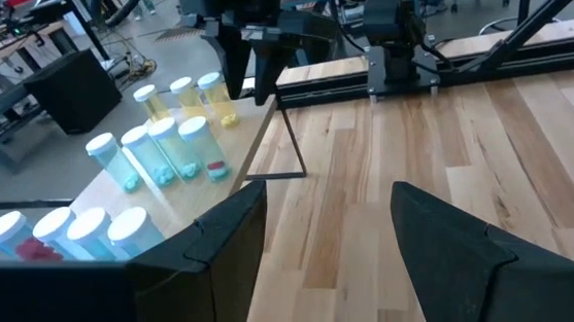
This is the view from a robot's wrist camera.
Q1. Is the yellow bottle at (x=210, y=83) left or right of the robot hand?
A1. Left

Q2. How far is the yellow bottle at (x=210, y=83) from where the picture was taken, in centimetres?
A2. 36.5 cm

